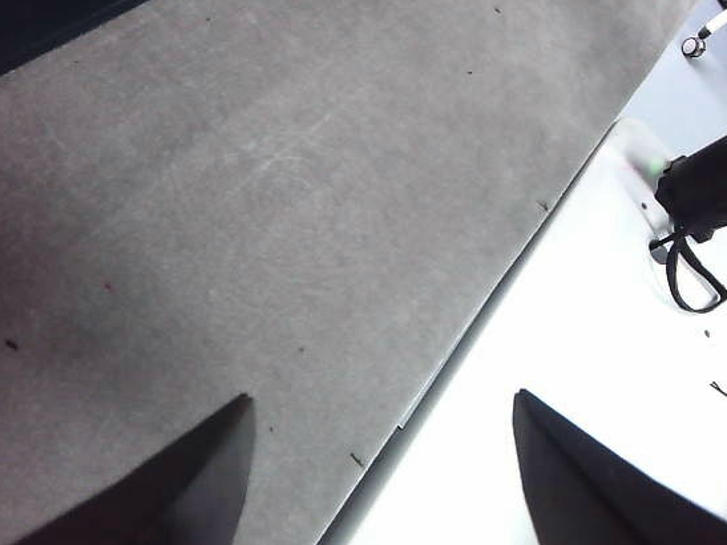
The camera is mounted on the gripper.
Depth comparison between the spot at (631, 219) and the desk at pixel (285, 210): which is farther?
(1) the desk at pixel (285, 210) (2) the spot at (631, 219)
2
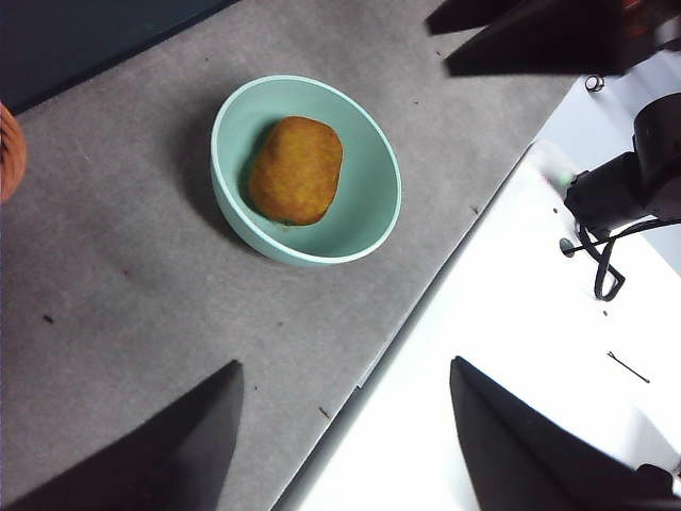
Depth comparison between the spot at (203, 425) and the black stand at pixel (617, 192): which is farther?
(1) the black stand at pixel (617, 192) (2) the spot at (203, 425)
1
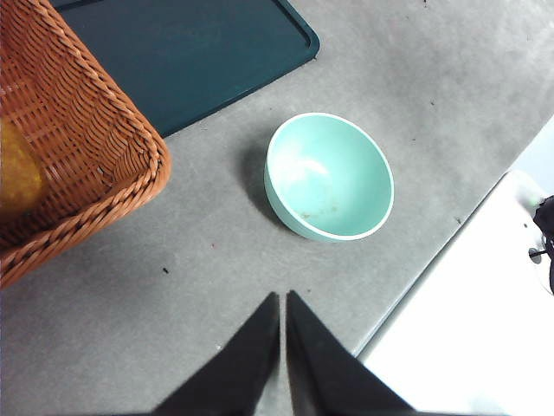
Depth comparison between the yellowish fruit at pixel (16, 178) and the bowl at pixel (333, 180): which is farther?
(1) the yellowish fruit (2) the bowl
2
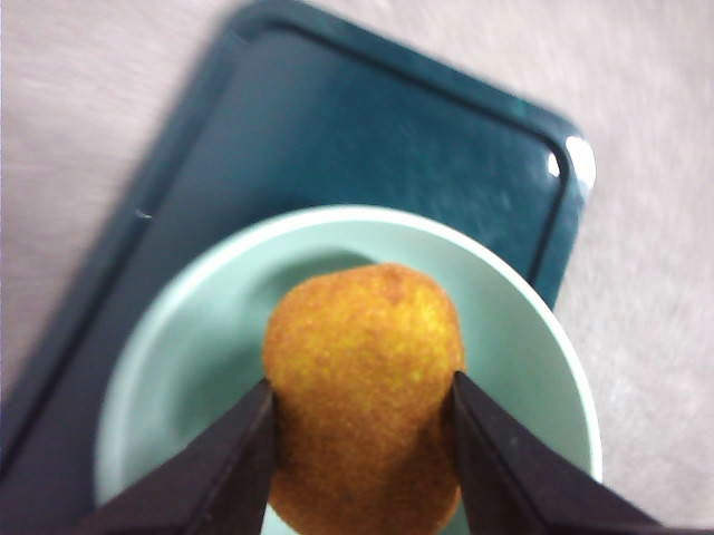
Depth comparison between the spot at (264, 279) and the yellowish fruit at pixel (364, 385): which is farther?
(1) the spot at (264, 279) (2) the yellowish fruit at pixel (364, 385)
1
